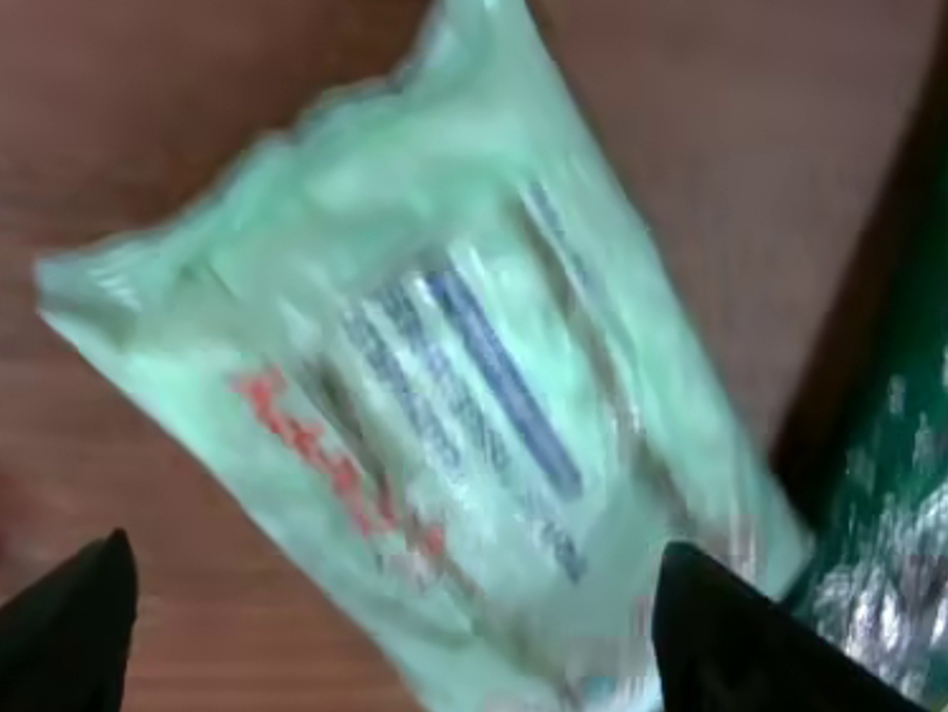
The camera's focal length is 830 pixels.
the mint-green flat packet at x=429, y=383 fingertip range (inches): 1.2
